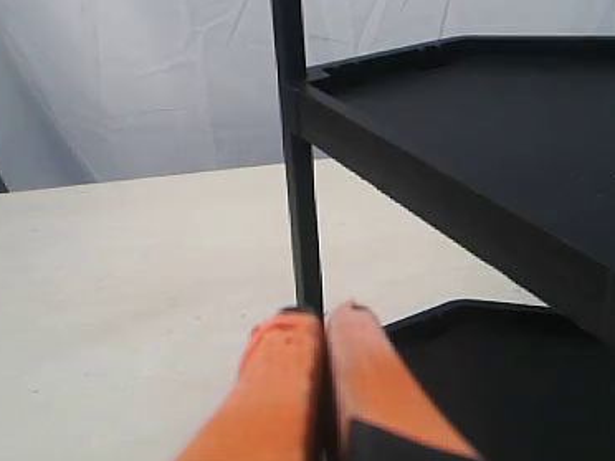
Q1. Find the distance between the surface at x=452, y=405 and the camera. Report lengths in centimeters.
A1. roughly 44.1 centimetres

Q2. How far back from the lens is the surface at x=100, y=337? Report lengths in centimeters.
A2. roughly 52.7 centimetres

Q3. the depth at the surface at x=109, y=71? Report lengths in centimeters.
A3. roughly 80.5 centimetres

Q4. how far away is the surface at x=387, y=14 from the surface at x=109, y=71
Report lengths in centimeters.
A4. roughly 28.5 centimetres

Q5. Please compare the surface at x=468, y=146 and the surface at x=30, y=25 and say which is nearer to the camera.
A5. the surface at x=468, y=146

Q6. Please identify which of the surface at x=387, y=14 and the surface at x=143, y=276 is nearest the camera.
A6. the surface at x=143, y=276

